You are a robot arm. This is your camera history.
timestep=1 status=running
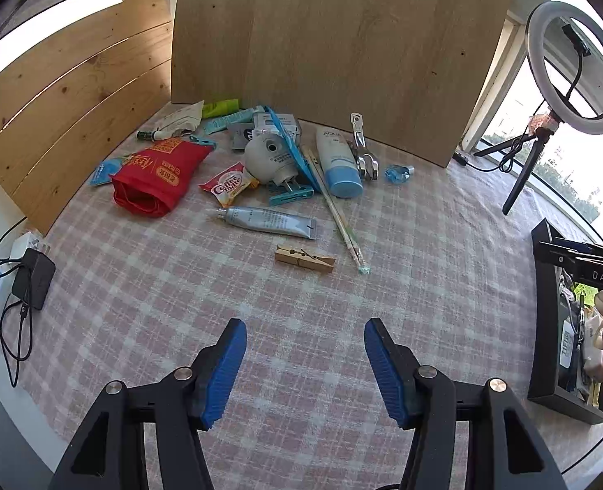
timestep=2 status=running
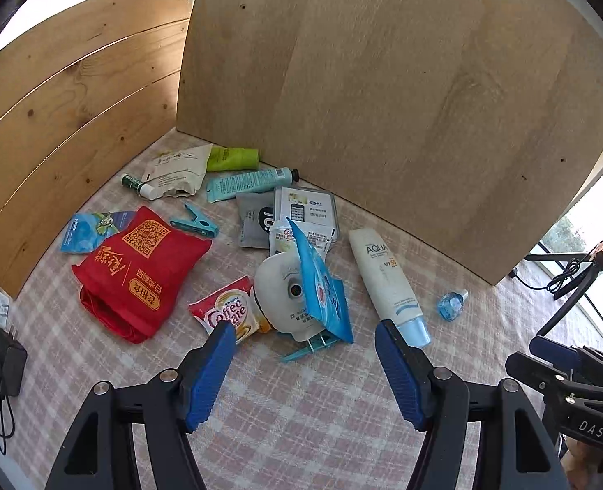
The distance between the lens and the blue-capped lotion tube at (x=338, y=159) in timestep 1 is 11.8 in.
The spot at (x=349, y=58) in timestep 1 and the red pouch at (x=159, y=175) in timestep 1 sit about 12.3 in from each other.
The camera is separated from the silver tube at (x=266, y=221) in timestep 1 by 10.3 in.
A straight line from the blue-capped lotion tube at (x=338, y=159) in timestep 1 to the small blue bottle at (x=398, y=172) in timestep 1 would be 3.6 in long.
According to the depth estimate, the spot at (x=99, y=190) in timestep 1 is 10.8 in from the camera.
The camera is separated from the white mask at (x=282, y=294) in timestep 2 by 7.0 in.
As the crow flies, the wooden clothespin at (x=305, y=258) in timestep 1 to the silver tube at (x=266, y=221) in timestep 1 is 2.3 in.
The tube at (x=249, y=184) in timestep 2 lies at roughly 11.2 in from the camera.
